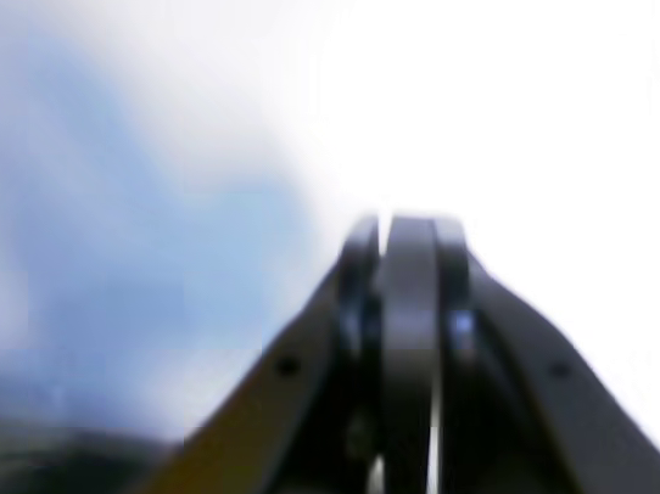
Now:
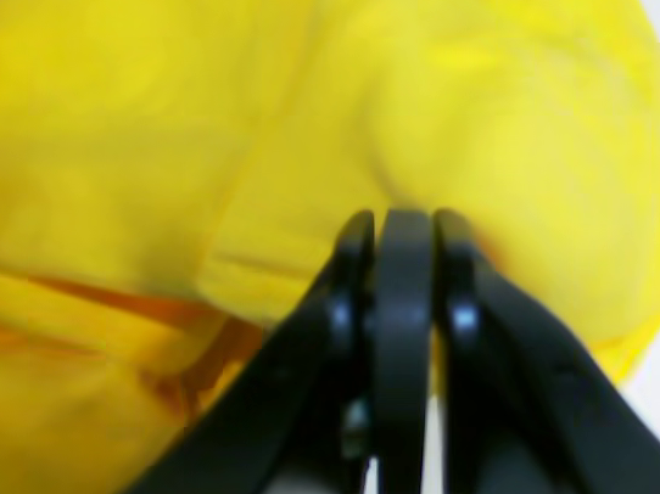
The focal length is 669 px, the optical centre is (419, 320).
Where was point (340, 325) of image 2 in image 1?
on the gripper
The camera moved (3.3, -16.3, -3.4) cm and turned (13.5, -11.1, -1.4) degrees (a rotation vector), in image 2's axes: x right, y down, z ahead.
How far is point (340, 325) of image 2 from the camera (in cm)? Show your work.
Match in image 1: it moves with the camera, so can't triangulate
Depth ≈ 9.1 cm
